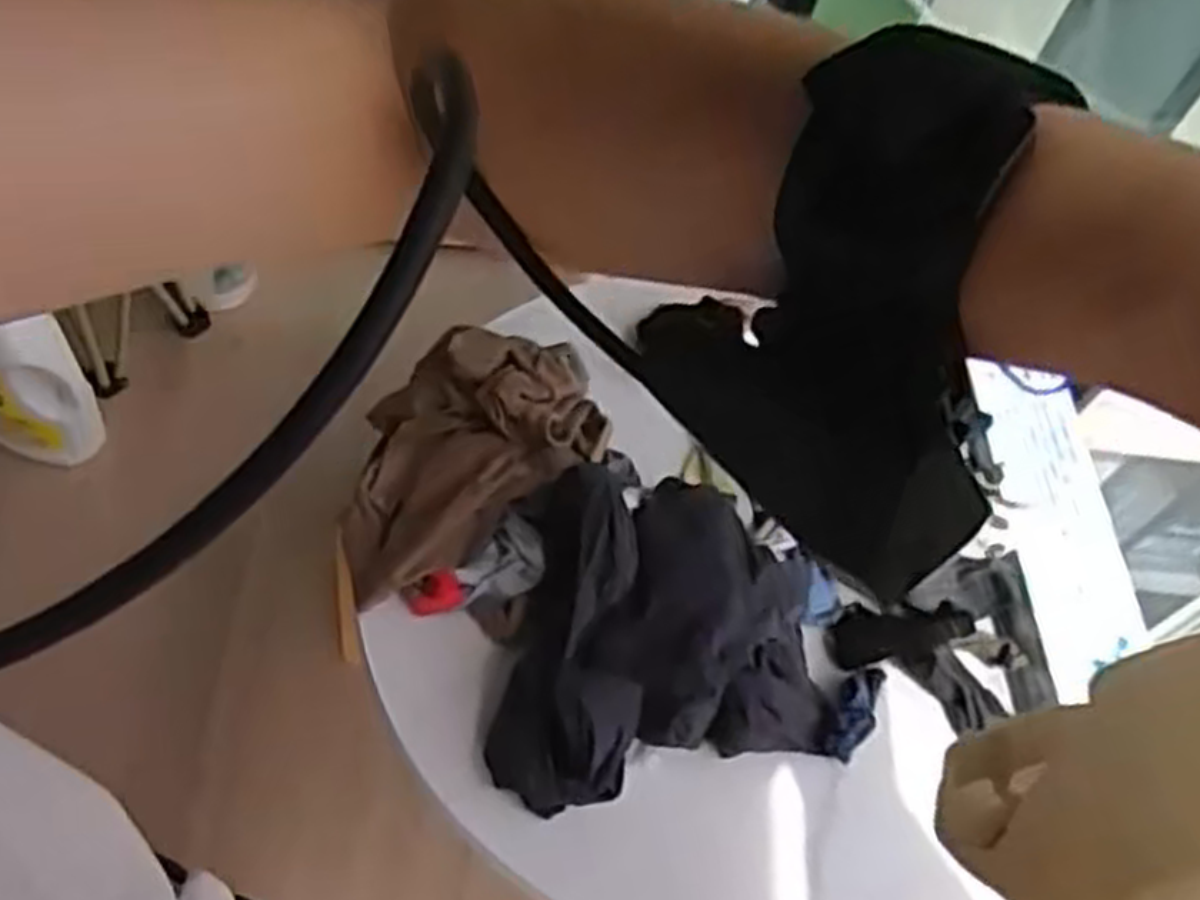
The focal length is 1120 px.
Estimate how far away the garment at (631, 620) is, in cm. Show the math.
Edge pixels: (598, 464), (598, 806)
Real size ≈ 32.5 cm
Size in pixels = 806 - 464 = 342 px
Depth = focal length * real size / size in pixels = 1120 * 32.5 / 342 = 106.4 cm
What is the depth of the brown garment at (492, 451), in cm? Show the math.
Edge pixels: (342, 547), (580, 357)
Real size ≈ 32.8 cm
Size in pixels = sqrt((580 - 342)^2 + (547 - 357)^2) = 305 px
Depth = focal length * real size / size in pixels = 1120 * 32.8 / 305 = 120.4 cm
